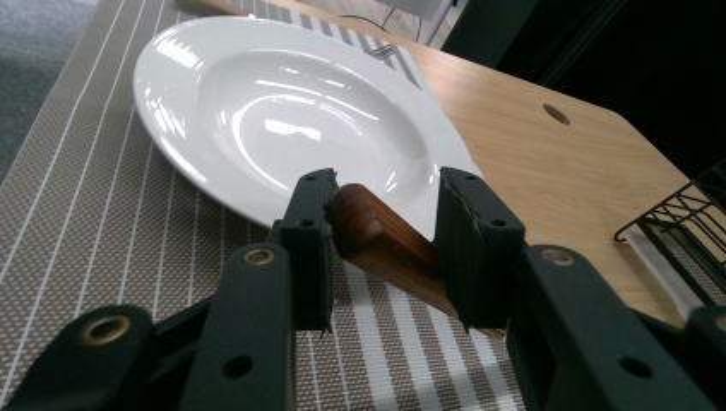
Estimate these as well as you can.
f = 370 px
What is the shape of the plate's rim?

Round

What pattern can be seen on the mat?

The mat has light stripes running across a woven grey-brown background.

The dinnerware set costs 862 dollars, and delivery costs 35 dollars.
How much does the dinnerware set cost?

862 dollars

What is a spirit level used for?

It is used to check whether a surface is perfectly horizontal or vertical.

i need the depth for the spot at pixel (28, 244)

14.6 cm

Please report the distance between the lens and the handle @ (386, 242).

8.8 cm

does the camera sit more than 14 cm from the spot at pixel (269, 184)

yes

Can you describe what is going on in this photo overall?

A dark gripper is holding a brown wooden object between its two jaws. Behind it, an empty white plate rests on a striped mat on a light wooden table. Part of a black wire rack or basket is visible at the right edge.

